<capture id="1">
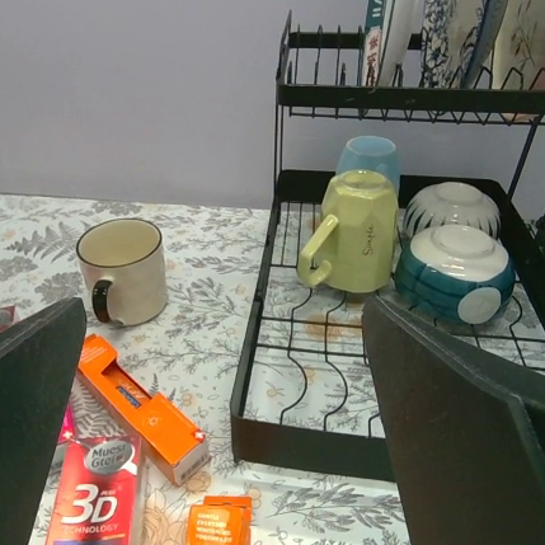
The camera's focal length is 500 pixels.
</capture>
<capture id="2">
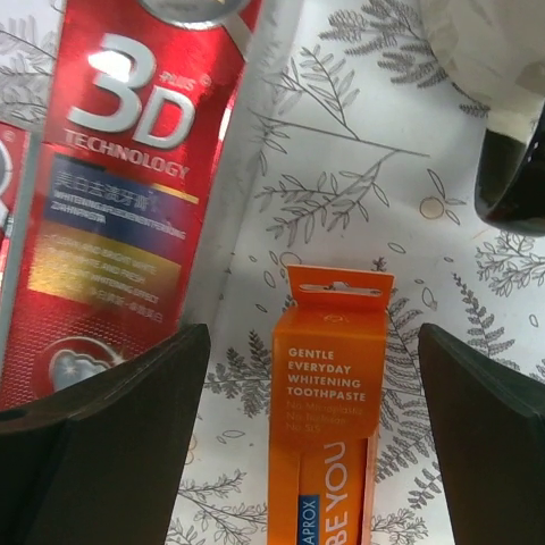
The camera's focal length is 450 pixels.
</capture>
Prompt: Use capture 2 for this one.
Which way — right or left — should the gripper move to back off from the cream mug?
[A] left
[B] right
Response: [A] left

